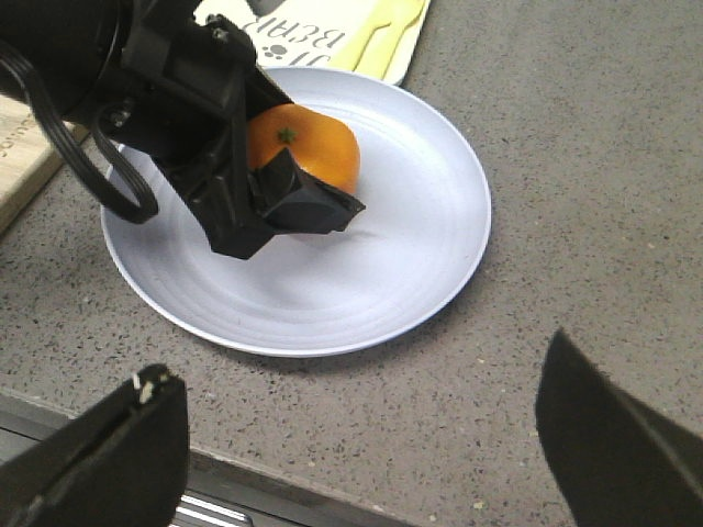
Does reaching the plate near (406, 253) mean moving the hand left or right? Answer in a sentence. Answer: I'd say right.
fingertips to the orange near (320, 148) under 10 cm? (Y/N) Answer: N
Tell me how much farther the gripper must advance to line up with the plate near (406, 253). (in cm) Tell me briefly. Answer: Roughly 20.8 cm.
